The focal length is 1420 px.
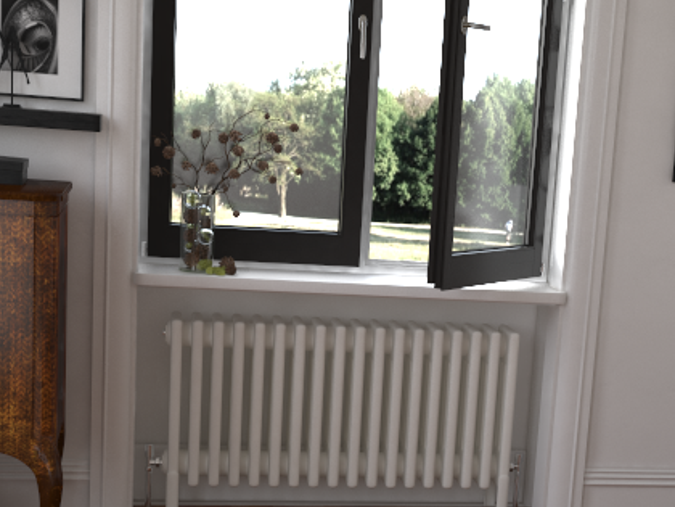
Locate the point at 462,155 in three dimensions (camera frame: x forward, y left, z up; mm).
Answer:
(4950, -429, 336)

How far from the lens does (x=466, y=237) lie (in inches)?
198

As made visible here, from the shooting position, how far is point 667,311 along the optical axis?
17.5 ft

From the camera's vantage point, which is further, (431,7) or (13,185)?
(431,7)

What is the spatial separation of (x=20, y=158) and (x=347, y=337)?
1.34 meters

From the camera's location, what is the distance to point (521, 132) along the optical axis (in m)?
5.29

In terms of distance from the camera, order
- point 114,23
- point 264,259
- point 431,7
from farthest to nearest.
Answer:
point 431,7 → point 264,259 → point 114,23

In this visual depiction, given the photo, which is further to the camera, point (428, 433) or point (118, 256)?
point (428, 433)

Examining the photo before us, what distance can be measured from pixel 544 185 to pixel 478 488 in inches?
49.2

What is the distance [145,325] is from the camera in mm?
5482

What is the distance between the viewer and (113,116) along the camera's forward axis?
16.3 ft

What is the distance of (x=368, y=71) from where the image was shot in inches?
210

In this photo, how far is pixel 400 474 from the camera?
546 cm

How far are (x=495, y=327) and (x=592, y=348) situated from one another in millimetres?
496

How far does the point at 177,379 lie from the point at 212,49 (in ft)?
3.88

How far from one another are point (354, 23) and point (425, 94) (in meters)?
3.20

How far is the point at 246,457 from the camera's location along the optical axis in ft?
17.7

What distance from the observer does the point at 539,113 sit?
5379 mm

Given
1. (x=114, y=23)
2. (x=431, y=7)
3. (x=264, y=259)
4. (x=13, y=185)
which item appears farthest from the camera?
(x=431, y=7)

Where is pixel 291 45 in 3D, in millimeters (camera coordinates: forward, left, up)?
(5325, 156, 741)

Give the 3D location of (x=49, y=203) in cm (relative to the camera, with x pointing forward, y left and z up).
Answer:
(439, 84, 14)

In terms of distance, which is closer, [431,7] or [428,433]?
[428,433]

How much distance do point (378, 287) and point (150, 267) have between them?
0.81 metres
